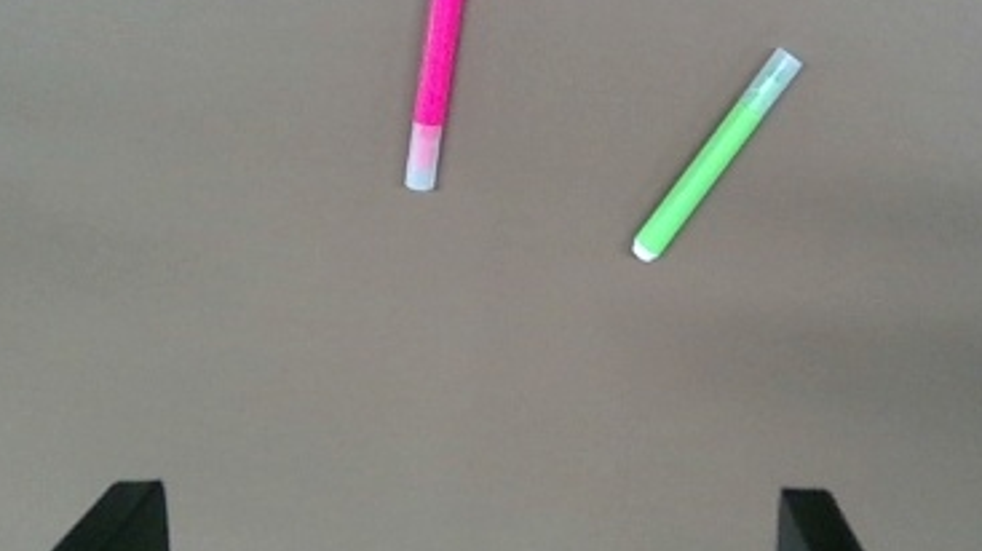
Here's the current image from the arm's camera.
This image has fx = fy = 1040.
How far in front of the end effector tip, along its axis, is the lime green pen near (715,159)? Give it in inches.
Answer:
15.0 in
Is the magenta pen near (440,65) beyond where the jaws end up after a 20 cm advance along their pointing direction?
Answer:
Yes
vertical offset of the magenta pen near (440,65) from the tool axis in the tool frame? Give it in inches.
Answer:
2.1 in up
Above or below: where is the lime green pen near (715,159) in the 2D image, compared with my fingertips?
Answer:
Above
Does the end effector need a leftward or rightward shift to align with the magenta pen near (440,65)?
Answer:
Left
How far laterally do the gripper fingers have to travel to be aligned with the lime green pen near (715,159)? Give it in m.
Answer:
0.100 m right
